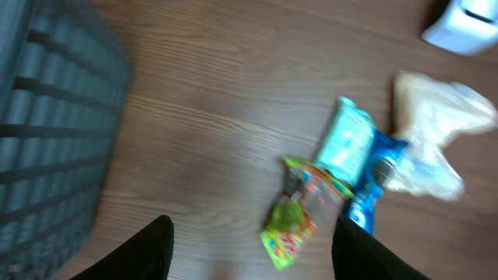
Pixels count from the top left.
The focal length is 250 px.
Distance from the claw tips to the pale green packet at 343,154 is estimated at 35.0 cm.
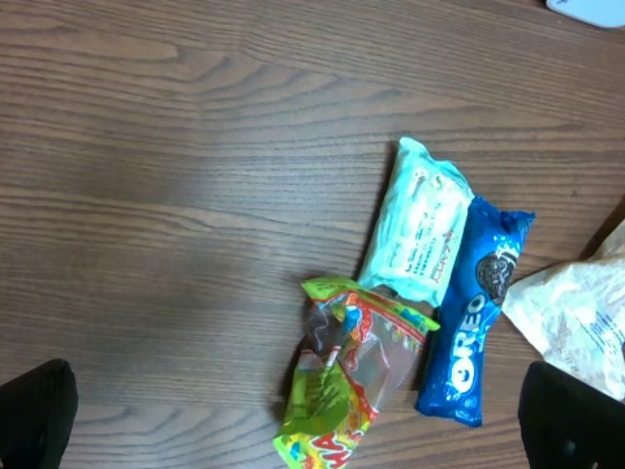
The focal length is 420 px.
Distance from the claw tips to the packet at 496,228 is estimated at 30.1 cm.
